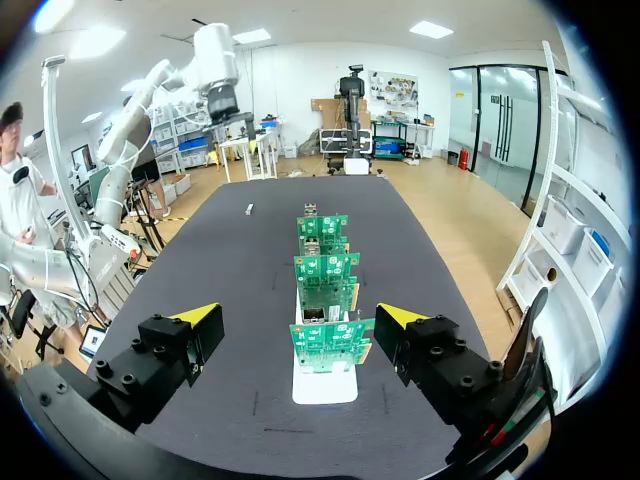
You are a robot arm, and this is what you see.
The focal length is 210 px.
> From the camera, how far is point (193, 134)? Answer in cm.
373.2 cm
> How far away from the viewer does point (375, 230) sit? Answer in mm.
489 mm
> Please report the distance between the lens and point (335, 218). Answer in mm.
262 mm
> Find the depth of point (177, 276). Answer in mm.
394 mm
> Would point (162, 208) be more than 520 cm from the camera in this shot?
no
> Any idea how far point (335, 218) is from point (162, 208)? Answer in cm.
294.5 cm
